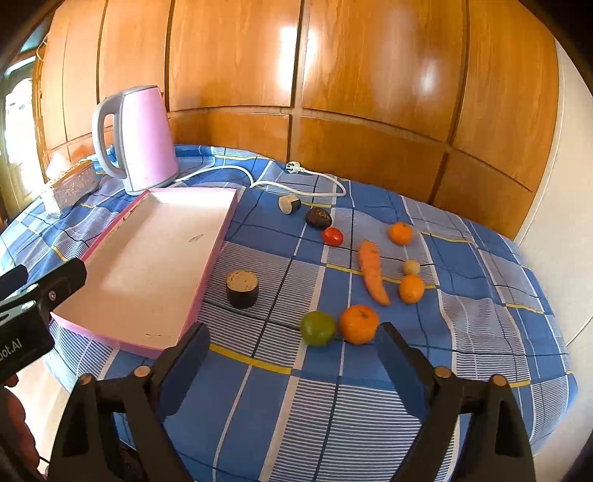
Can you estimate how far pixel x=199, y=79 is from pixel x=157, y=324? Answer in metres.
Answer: 0.596 metres.
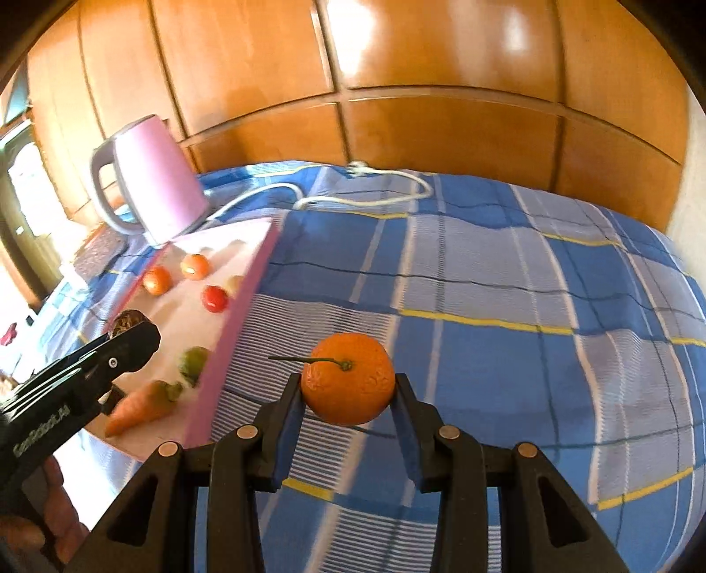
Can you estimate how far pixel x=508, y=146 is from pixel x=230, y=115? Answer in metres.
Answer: 0.534 metres.
